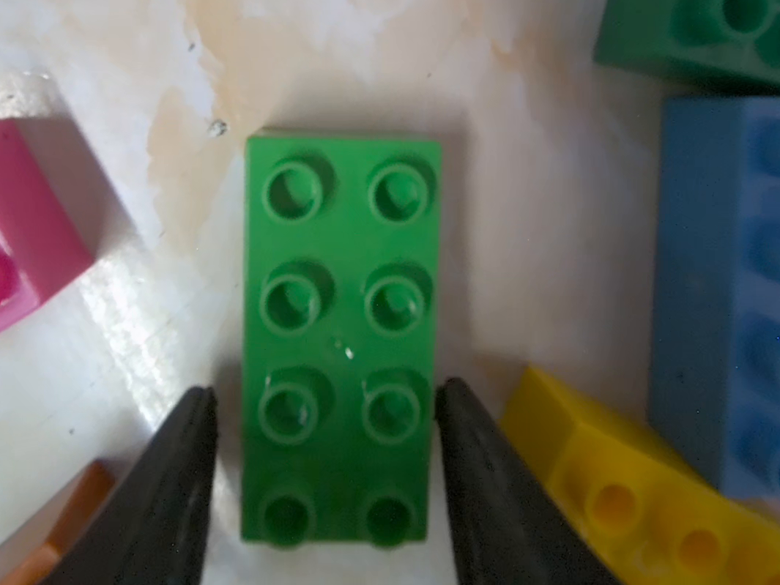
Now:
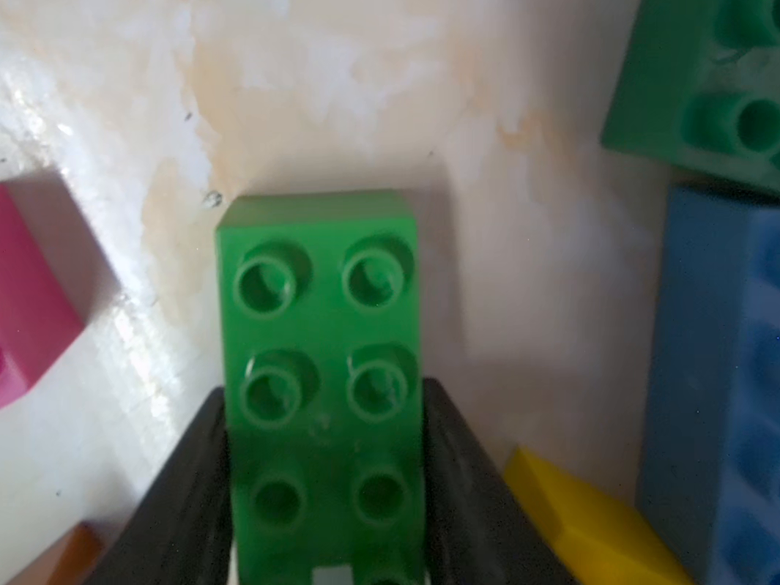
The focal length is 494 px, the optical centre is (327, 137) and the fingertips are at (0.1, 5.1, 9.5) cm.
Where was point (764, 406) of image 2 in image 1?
[766, 293]
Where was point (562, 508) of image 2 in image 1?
[571, 408]
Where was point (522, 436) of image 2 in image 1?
[531, 355]
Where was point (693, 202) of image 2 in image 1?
[686, 107]
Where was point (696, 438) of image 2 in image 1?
[702, 338]
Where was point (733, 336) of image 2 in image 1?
[731, 229]
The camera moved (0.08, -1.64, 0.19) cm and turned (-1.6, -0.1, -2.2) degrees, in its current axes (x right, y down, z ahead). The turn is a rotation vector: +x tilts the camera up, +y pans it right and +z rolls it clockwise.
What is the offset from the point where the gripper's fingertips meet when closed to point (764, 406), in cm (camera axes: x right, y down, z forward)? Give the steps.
In image 1: (766, 293)
Lens distortion: small
With the camera's turn undone = (766, 293) rotated by (1.6, 0.1, 2.2) degrees = (758, 295)
Disparity in y = 295 - 406 = -111 px
Pixels from centre = 295 - 137 = 158 px
Depth = (focal length · move down - pixels from centre · move ahead) / disparity = (494 · (-1.64) - 158 · 0.19) / (-111) = (-810.16 - 30.02) / (-111) = -840.18 / (-111) = 7.6 cm
Right of the camera ≈ 6.7 cm
Down from the camera ≈ 3.9 cm
Offset = (right, down, depth) - fingertips = (6.7, 3.9, 7.6) - (0.1, 5.1, 9.5) = (6.6, -1.2, -1.9) cm
If I closed now, would that point be between the fingertips? no
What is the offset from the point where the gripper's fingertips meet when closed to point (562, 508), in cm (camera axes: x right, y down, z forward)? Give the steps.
In image 1: (571, 408)
Lens distortion: small
With the camera's turn undone = (571, 408) rotated by (1.6, 0.1, 2.2) degrees = (558, 400)
Disparity in y = 400 - 508 = -108 px
Pixels from centre = 400 - 137 = 263 px
Depth = (focal length · move down - pixels from centre · move ahead) / disparity = (494 · (-1.64) - 263 · 0.19) / (-108) = (-810.16 - 49.97) / (-108) = -860.13 / (-108) = 8.0 cm
Right of the camera ≈ 3.8 cm
Down from the camera ≈ 5.6 cm
Offset = (right, down, depth) - fingertips = (3.8, 5.6, 8.0) - (0.1, 5.1, 9.5) = (3.7, 0.5, -1.5) cm
If I closed now, would that point be between the fingertips? maybe
